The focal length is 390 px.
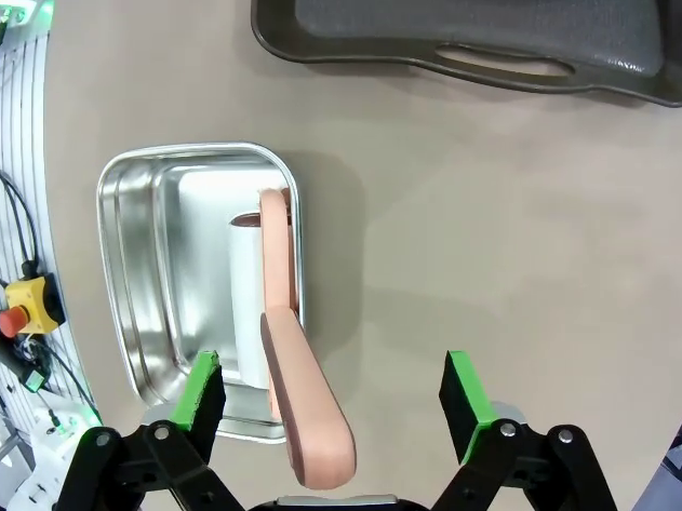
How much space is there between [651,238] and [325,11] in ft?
0.870

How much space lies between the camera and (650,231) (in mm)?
214

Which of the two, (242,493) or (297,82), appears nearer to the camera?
(297,82)

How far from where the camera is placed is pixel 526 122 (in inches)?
8.33

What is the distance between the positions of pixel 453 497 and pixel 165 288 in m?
0.251

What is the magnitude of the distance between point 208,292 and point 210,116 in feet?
0.404

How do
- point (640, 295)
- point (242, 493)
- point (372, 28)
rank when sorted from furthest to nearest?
point (242, 493)
point (640, 295)
point (372, 28)

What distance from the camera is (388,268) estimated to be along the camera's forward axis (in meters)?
0.248

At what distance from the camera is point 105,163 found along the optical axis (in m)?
0.256

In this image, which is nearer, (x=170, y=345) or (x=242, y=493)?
(x=170, y=345)

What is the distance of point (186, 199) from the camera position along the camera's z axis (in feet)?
0.828

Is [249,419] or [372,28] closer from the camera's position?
[372,28]

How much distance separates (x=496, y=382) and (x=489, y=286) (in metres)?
0.077

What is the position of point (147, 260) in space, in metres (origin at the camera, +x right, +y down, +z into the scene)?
(-0.135, 0.003, 0.250)

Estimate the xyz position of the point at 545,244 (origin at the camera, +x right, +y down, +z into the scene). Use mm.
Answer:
(132, -7, 230)

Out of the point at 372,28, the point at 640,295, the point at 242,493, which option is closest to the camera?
the point at 372,28

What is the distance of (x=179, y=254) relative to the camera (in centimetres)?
26.5

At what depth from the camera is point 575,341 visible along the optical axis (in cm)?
24.4

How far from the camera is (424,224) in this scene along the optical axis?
238 mm

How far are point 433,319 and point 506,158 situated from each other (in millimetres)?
114

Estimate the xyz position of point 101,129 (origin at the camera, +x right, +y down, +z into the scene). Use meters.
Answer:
(-0.183, -0.097, 0.249)

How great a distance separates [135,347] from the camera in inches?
9.41

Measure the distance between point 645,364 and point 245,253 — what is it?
313 mm
